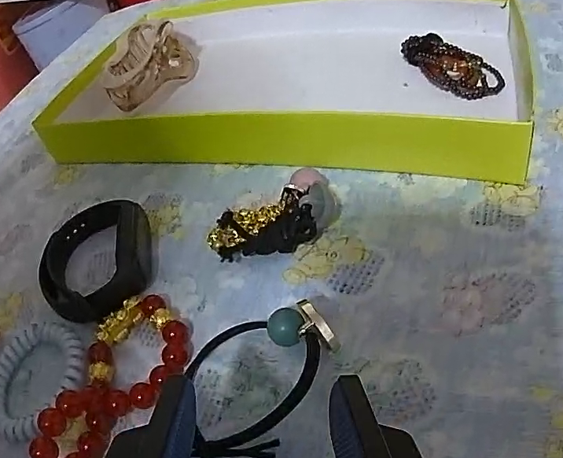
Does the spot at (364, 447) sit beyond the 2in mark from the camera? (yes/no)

yes

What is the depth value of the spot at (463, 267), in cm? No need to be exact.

It's 17cm away.

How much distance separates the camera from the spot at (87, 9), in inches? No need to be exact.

Close to 29in.

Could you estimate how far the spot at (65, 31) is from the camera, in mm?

Looks like 745mm.

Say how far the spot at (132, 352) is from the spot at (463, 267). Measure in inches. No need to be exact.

Approximately 5in.

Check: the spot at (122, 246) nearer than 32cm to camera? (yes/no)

yes

